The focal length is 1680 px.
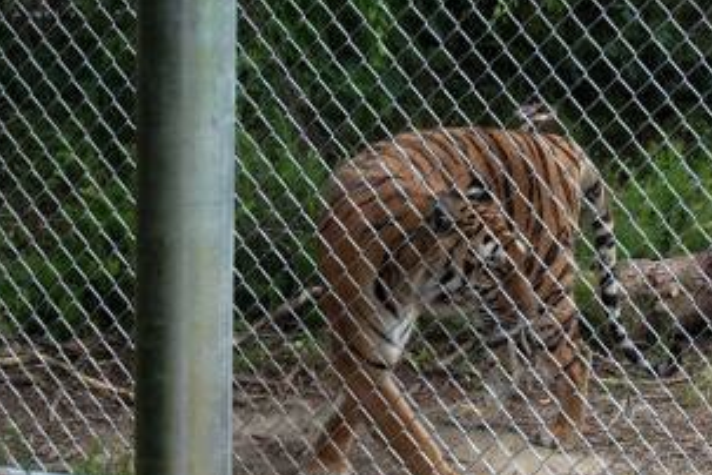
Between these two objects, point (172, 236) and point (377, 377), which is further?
point (377, 377)

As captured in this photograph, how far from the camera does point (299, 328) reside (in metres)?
6.67

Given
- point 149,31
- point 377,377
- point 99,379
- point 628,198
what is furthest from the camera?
point 628,198

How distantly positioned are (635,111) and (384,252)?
140 inches

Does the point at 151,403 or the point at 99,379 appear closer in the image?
the point at 151,403

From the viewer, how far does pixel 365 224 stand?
17.4ft

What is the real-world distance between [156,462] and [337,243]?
11.5 ft

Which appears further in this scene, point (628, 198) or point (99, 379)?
point (628, 198)

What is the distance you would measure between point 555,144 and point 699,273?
1011 mm

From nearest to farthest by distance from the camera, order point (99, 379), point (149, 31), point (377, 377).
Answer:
point (149, 31)
point (377, 377)
point (99, 379)

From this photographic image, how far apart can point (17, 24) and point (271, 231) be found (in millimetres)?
1581

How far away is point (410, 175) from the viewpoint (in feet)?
18.2

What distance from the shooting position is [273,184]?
6718 mm

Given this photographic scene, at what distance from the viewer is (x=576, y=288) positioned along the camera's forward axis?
6.90 metres

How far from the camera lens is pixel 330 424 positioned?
5353 mm

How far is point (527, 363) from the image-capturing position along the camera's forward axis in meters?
6.34

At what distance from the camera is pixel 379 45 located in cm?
686

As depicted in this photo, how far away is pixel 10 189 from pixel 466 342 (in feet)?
6.91

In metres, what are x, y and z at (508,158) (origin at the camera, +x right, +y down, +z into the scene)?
(0.56, -0.29, 6.11)

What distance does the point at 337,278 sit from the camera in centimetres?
529

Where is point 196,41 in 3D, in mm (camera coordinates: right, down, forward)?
(-158, -195, 1696)

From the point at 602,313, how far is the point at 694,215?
751 mm

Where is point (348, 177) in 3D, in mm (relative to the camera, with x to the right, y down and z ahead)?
(-22, -192, 5432)
